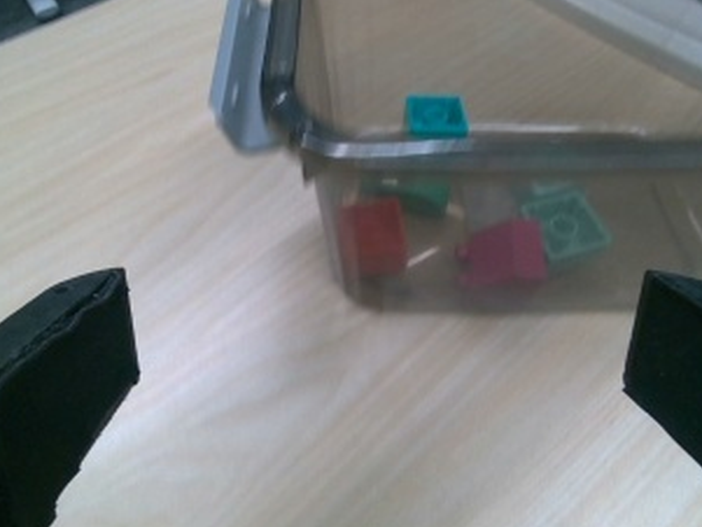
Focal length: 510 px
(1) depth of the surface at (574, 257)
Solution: 0.196 m
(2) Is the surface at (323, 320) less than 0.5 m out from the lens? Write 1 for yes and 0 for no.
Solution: 1
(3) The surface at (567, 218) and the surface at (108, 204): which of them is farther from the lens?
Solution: the surface at (108, 204)
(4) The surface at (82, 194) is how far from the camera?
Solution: 0.293 m
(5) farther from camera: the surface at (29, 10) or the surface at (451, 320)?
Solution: the surface at (29, 10)
